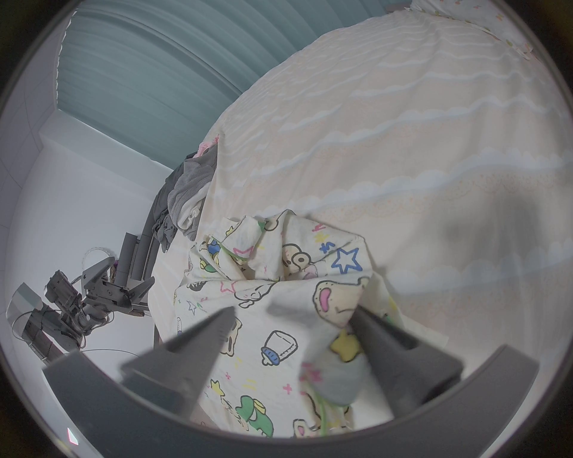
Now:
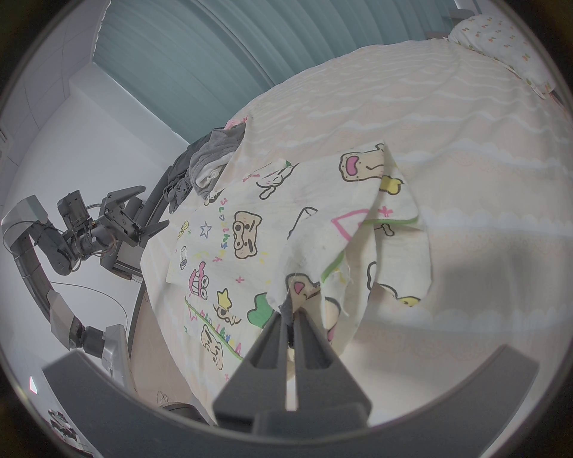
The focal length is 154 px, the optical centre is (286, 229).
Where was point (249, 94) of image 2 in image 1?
[218, 107]
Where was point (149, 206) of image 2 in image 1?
[145, 241]
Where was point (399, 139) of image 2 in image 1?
[400, 154]
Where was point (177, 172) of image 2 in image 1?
[161, 208]
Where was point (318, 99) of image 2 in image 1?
[288, 105]
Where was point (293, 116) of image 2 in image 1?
[264, 130]
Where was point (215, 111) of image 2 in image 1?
[188, 132]
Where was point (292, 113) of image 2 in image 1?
[262, 127]
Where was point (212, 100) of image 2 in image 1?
[183, 121]
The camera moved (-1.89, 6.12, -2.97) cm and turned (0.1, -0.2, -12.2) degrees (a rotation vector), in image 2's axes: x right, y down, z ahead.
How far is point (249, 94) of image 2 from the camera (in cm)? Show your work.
In image 1: (218, 107)
Lens distortion: too large to triangulate
Depth by eye ≈ 119.9 cm
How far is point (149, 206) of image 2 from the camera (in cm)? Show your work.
In image 1: (145, 241)
Lens distortion: too large to triangulate
Depth by eye ≈ 161.4 cm
